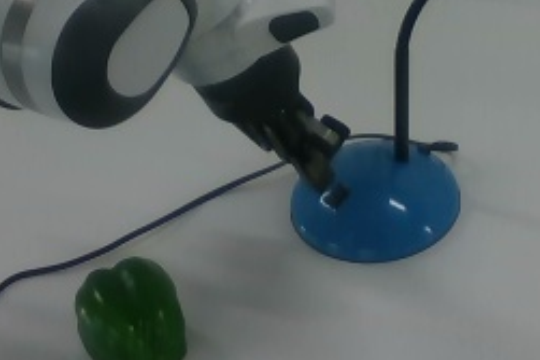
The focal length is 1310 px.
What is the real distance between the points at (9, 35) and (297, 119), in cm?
23.8
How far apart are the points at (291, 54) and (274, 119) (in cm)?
5.5
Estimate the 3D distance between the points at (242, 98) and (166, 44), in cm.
12.6
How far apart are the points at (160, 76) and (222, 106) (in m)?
0.129
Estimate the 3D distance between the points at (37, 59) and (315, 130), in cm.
24.6
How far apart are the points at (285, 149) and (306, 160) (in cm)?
2.7
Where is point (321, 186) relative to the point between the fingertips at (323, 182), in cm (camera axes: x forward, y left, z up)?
-1.2, 0.2, -0.2
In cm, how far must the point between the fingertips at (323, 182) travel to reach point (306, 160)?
5.2
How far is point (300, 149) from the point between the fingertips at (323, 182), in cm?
6.6
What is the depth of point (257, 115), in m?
0.906
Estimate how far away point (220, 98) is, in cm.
89.5
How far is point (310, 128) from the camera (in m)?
0.924
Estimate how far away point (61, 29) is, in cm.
74.7
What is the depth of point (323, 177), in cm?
99.9
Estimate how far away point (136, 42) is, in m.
0.763
